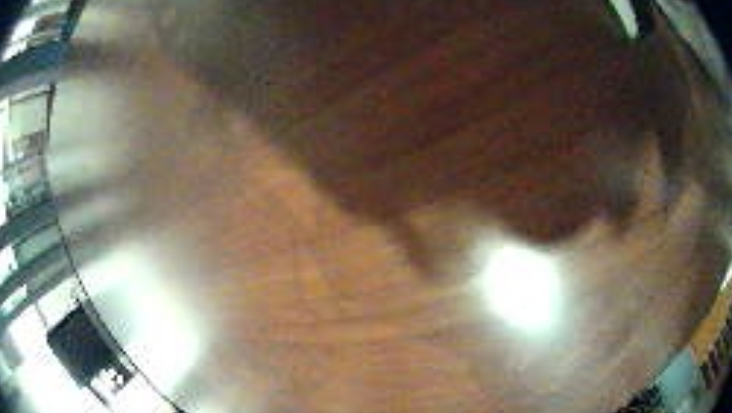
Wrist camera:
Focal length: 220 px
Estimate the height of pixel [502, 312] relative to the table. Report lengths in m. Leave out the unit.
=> 0.000
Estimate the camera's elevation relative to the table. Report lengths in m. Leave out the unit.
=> 0.038
